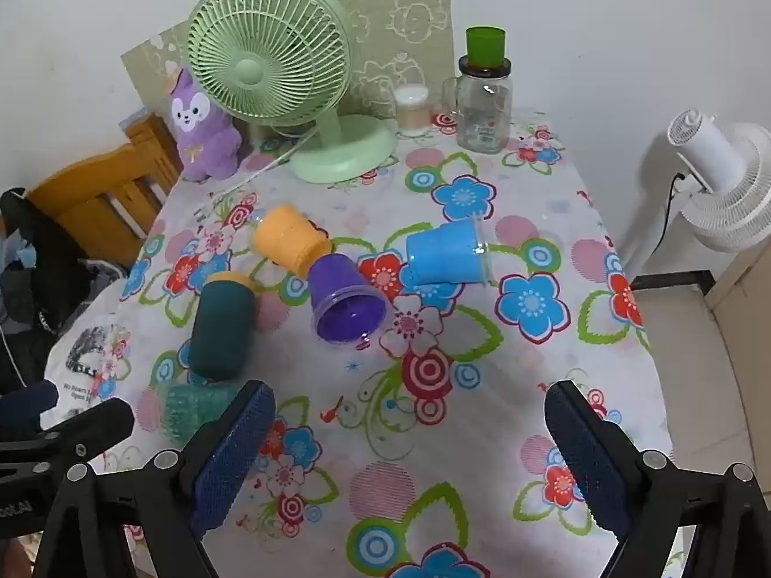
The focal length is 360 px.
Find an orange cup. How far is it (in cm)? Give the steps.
Position in the image: (284, 237)
Opposite edges: (272, 261), (308, 221)
Apparent size = √((308 − 272)² + (261 − 221)²) = 54 px
Actual size ≈ 6.0 cm
Distance from the camera = focal length × actual size / apparent size = 360 × 6.0 / 54 = 40.0 cm
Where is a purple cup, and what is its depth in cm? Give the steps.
Position in the image: (348, 310)
Opposite edges: (309, 269), (368, 334)
Apparent size = √((368 − 309)² + (334 − 269)²) = 88 px
Actual size ≈ 8.9 cm
Distance from the camera = focal length × actual size / apparent size = 360 × 8.9 / 88 = 36.4 cm
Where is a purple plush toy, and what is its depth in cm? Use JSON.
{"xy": [207, 137], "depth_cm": 49.0}
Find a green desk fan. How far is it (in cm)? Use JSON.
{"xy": [268, 41], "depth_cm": 27.7}
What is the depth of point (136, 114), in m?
0.502
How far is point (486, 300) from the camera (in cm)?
36.6
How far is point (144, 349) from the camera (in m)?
0.375
